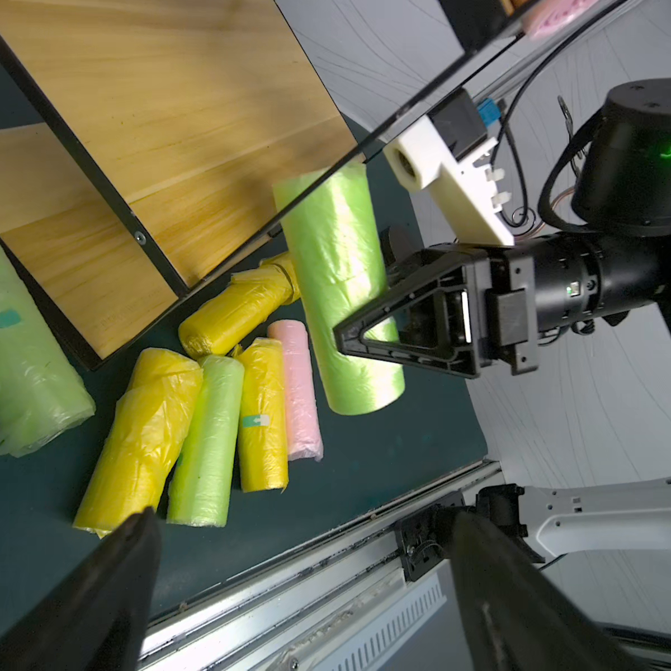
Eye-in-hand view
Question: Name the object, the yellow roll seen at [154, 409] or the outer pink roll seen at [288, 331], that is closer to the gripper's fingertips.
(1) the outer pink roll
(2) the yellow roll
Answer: 2

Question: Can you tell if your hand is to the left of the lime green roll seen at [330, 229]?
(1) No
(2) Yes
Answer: 2

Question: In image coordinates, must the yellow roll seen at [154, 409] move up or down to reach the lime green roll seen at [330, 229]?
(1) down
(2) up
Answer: 2

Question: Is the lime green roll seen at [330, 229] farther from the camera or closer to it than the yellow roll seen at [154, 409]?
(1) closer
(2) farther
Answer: 1

